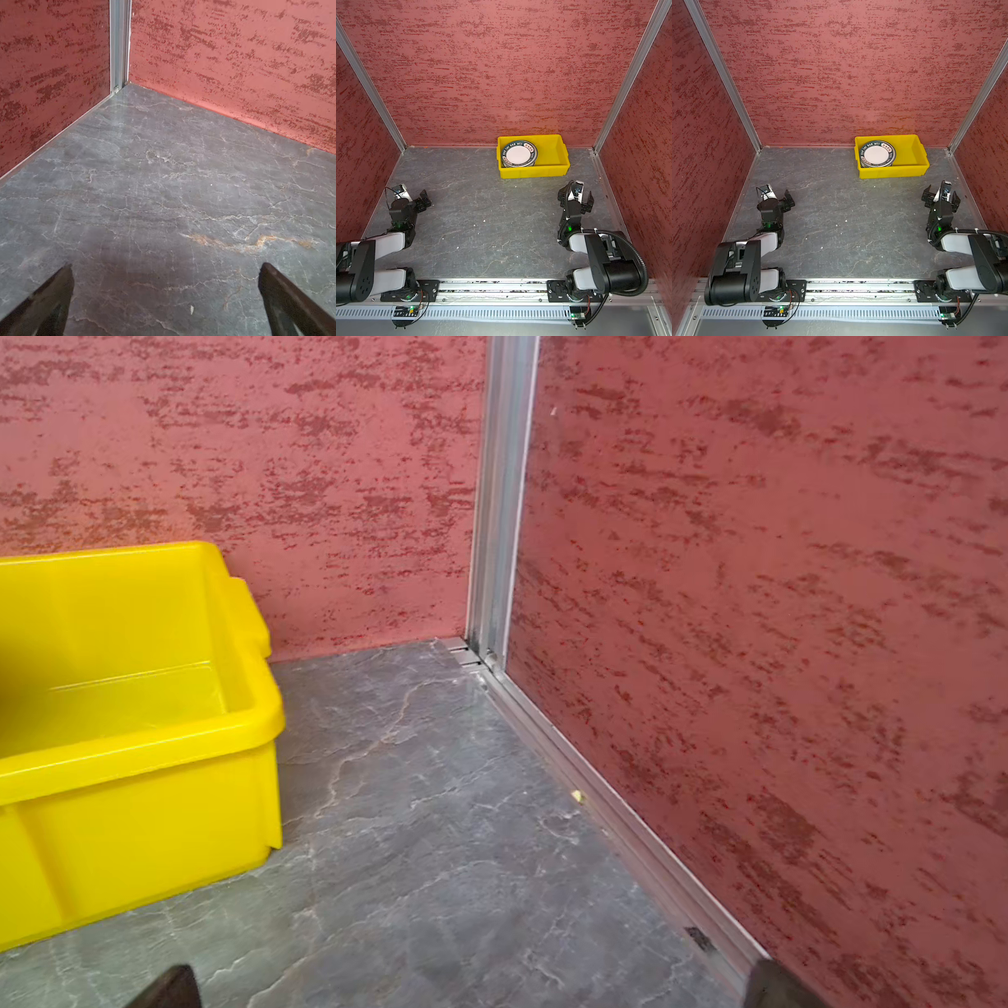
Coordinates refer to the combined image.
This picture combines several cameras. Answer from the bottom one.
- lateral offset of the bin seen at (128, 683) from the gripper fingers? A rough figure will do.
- left by 26 centimeters
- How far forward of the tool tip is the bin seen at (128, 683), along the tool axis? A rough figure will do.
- 31 centimeters
